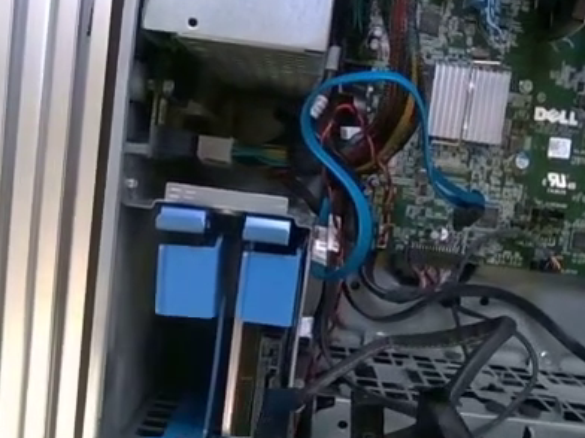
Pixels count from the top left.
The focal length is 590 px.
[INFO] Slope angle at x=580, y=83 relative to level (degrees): 1
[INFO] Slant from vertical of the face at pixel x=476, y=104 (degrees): 89
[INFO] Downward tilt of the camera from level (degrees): 86
